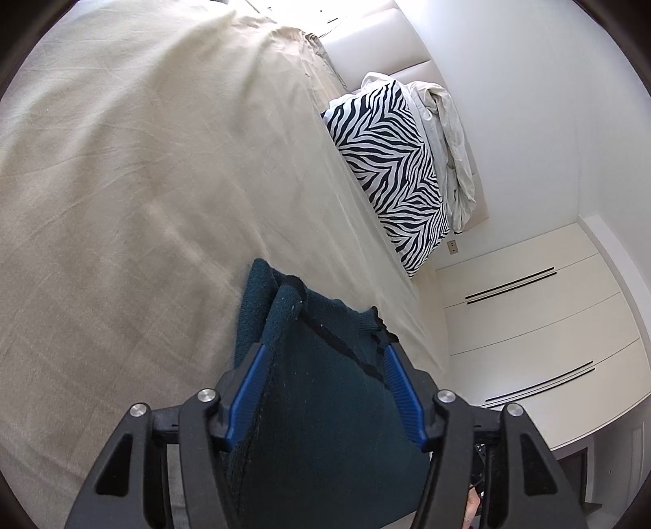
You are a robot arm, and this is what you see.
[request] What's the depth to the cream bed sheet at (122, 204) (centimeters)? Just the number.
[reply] 10.1
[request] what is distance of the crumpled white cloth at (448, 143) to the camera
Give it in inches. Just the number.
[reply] 27.6
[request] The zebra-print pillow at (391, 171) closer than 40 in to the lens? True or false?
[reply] True.
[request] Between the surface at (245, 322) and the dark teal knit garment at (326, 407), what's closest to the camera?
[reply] surface at (245, 322)
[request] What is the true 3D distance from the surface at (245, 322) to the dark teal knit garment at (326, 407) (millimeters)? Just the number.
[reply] 106
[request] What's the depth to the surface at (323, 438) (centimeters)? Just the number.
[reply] 18.3
